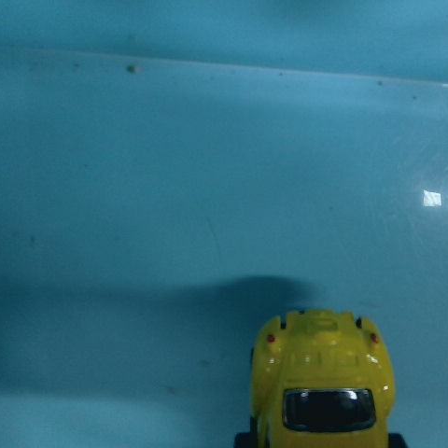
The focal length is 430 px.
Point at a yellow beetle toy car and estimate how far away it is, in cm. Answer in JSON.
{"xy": [323, 378], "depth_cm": 11.7}
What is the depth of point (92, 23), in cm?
14.4
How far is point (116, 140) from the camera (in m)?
0.153
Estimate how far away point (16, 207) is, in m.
0.156
